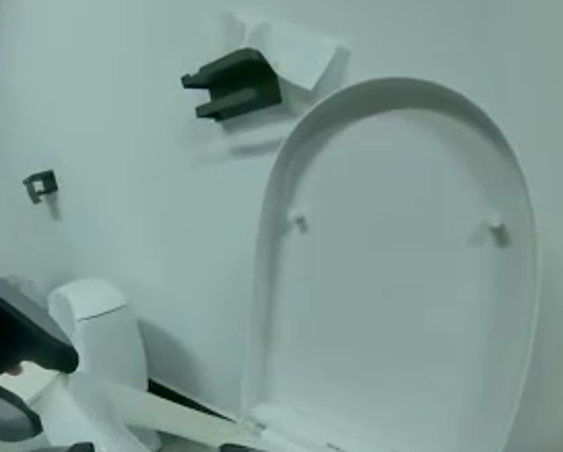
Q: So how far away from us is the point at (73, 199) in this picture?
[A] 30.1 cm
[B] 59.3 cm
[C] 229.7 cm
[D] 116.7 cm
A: D
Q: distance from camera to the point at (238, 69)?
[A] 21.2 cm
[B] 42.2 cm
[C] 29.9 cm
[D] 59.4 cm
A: D
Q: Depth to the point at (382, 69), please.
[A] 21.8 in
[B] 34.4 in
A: A
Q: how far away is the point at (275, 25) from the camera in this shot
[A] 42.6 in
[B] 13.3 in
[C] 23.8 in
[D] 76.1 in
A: C
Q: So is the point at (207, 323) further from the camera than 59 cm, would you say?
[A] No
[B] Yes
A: B
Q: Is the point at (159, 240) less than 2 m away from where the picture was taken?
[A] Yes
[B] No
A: A
